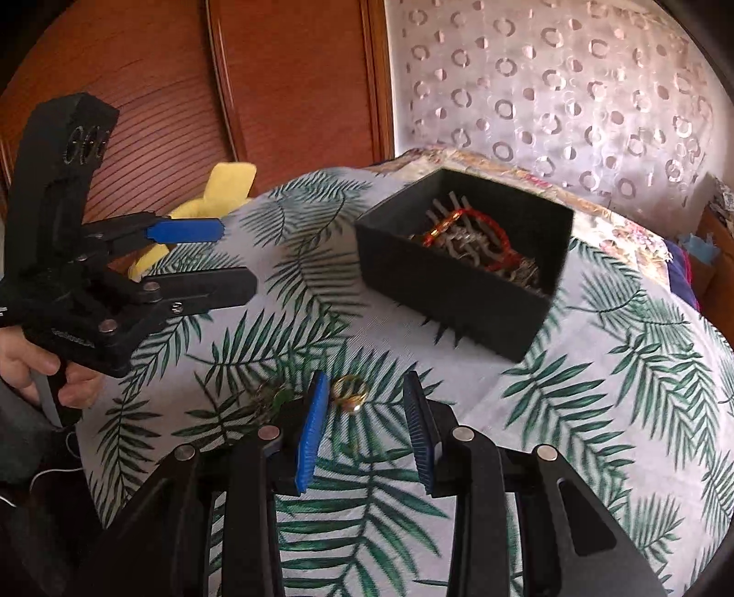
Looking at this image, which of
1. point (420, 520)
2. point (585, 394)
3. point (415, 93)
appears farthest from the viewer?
point (415, 93)

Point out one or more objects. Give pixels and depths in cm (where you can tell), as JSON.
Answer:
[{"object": "red bracelet", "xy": [480, 220]}, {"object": "black box", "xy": [440, 285], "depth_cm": 15.8}, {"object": "yellow plush toy", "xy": [225, 188], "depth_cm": 52.0}, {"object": "gold ring", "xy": [351, 394]}, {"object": "wooden wardrobe", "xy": [285, 82], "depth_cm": 69.5}]

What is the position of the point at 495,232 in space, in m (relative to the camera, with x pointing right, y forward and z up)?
(0.093, 0.183, 0.055)

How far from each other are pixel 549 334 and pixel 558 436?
0.241ft

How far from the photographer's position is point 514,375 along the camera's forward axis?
14.7cm

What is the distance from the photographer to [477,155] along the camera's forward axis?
1.175 m

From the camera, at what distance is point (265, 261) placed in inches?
9.86

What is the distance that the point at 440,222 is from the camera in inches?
7.49

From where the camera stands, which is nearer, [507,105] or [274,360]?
[274,360]

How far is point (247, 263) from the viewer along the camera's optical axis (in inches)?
9.94

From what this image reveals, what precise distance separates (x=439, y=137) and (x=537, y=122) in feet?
2.549

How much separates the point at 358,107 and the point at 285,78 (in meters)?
0.410

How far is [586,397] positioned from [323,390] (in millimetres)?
154

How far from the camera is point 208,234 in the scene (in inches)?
7.24

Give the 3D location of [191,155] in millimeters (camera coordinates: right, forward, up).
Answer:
(-512, 625, 455)

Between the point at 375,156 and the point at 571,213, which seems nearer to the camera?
the point at 571,213

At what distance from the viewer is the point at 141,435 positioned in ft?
0.443

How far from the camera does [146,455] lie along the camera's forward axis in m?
0.125
